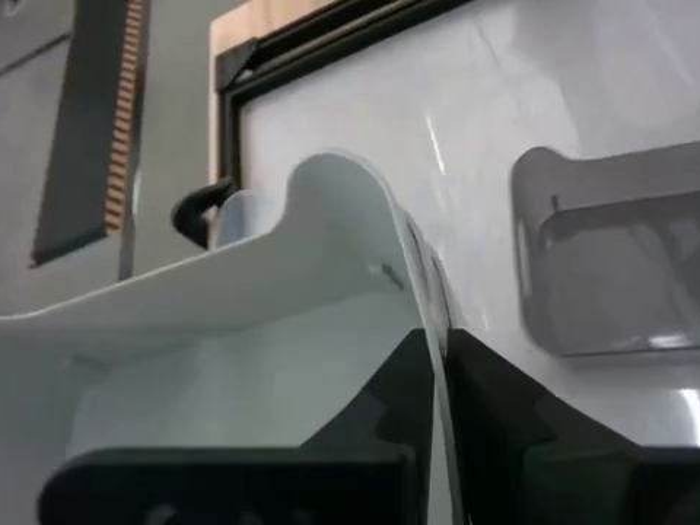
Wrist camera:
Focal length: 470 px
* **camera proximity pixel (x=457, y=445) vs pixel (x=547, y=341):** pixel (x=457, y=445)
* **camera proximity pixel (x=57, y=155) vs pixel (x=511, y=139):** pixel (x=511, y=139)
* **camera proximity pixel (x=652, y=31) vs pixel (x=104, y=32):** pixel (x=652, y=31)
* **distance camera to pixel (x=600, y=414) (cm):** 30
